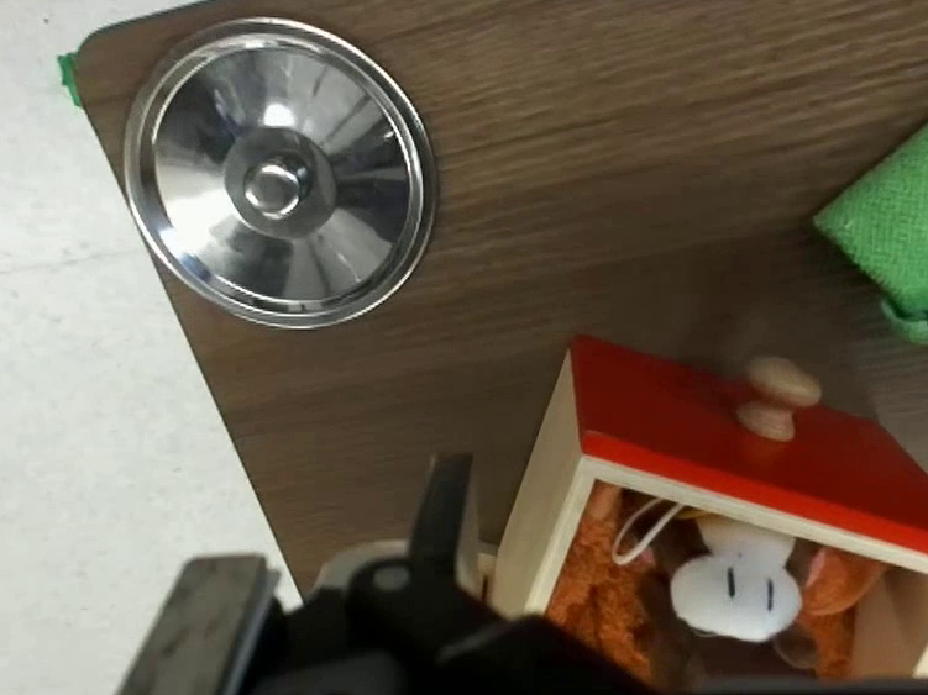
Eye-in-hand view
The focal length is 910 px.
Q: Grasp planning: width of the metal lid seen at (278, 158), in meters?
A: 0.100 m
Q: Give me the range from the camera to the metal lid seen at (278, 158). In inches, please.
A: 11.4 in
